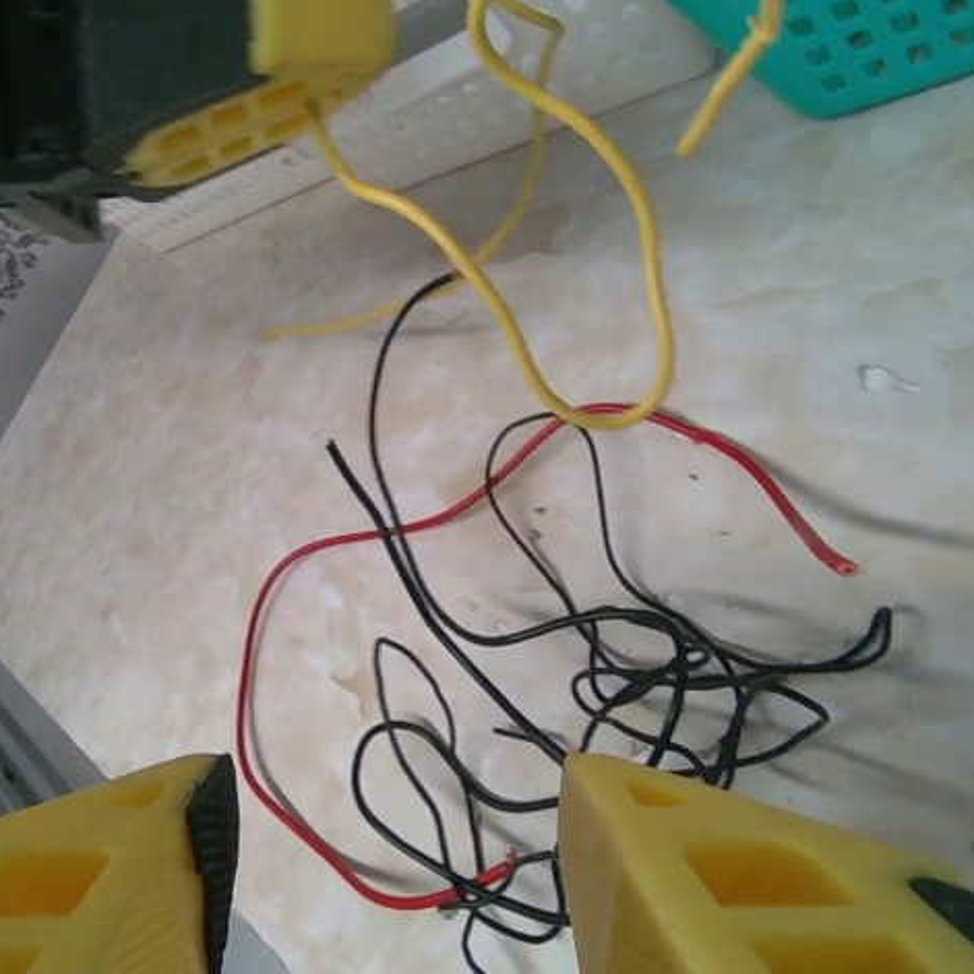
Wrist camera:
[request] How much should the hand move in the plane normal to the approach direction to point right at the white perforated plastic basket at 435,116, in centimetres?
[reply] right by 2.0; up by 6.4
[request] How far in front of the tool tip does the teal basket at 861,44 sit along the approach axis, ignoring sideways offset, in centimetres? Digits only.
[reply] 18.2
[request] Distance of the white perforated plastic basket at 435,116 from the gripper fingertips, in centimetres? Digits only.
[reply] 32.7
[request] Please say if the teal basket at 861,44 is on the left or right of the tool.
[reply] right
